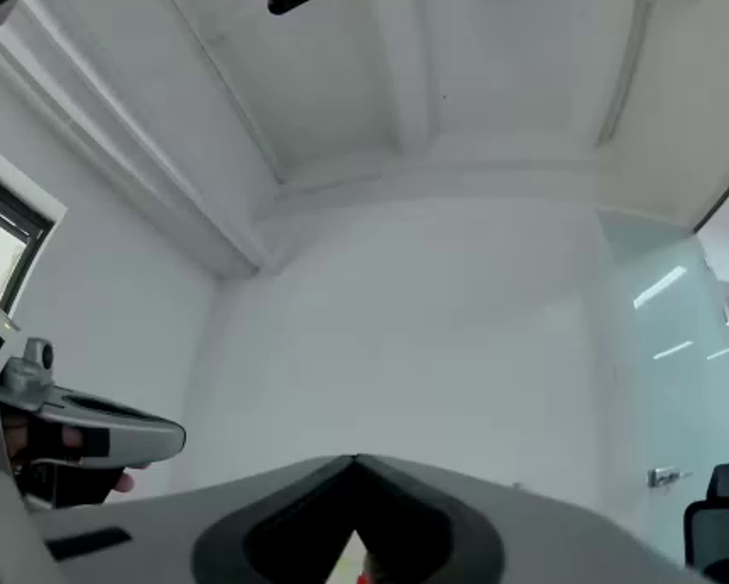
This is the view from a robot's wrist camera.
Relative to the camera, the surface at column 521, row 271 sits at a depth of 115.9 centimetres.
From the lens, the surface at column 142, row 165 is about 85.7 centimetres away.
The z-distance from the camera to the surface at column 349, row 214 is 164.3 centimetres.
